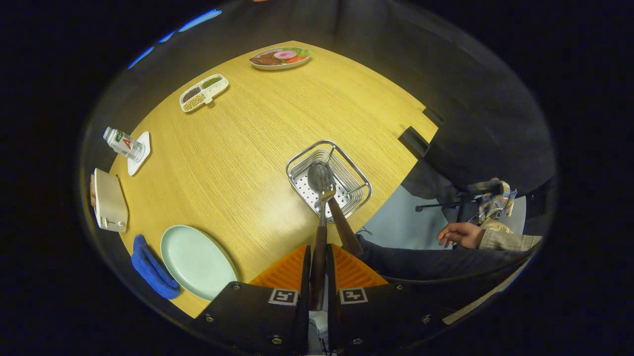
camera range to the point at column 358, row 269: 9 cm
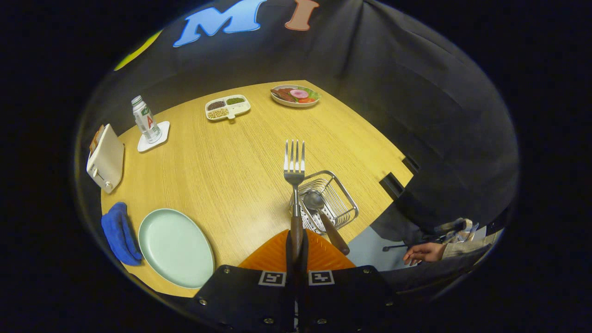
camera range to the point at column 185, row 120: 42 cm
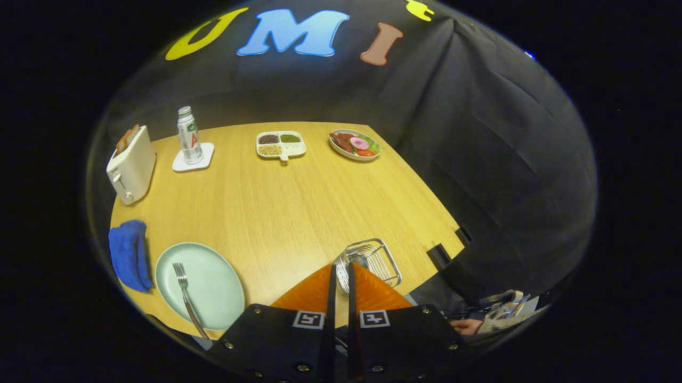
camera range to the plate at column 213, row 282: 21 cm
